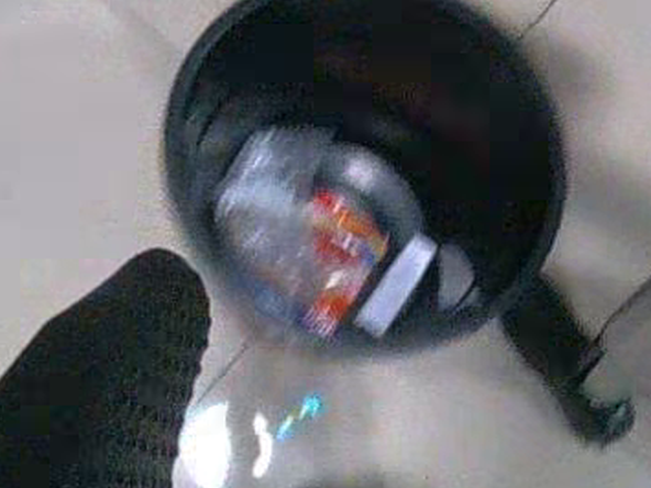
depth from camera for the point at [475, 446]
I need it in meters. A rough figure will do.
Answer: 0.62 meters
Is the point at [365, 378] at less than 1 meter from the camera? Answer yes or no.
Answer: yes
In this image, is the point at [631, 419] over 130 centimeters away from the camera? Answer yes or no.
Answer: no
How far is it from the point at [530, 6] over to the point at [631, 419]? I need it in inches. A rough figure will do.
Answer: 16 inches
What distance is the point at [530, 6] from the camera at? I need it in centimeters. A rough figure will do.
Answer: 72 centimeters
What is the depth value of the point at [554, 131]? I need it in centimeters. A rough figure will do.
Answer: 44 centimeters
